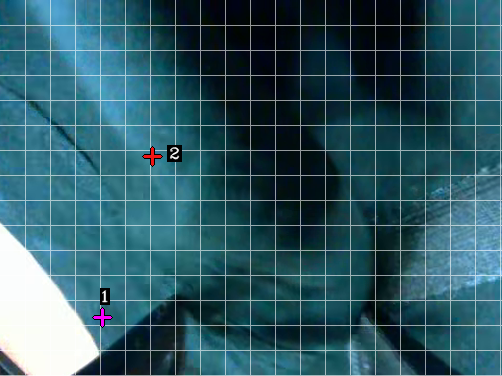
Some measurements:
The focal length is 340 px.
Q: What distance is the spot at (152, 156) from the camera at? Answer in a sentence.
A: The depth is 10.5 centimetres.
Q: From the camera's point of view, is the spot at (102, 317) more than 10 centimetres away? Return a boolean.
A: true
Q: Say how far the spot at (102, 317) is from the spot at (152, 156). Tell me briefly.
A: Roughly 10.9 centimetres.
